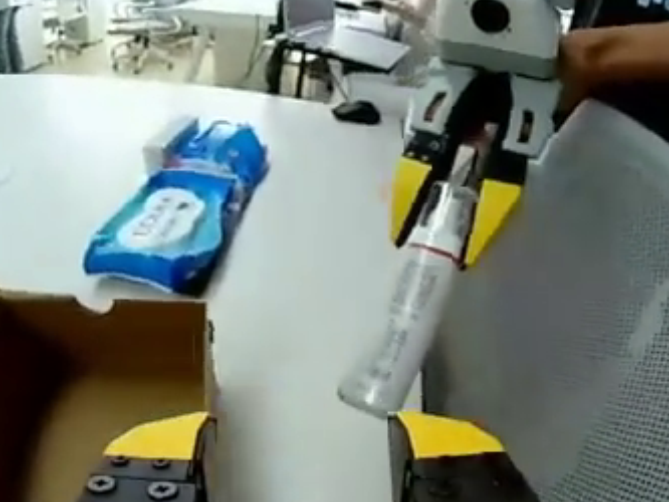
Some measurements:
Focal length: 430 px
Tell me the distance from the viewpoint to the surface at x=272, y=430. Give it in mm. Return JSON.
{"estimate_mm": 288}
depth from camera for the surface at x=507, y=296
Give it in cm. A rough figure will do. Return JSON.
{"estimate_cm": 34}
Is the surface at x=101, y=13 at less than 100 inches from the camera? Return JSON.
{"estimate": false}
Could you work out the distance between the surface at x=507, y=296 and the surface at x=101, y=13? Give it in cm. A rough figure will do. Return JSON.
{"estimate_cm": 490}
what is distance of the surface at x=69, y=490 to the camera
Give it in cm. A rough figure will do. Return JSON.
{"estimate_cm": 21}
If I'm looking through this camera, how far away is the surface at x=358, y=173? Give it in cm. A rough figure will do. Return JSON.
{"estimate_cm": 62}
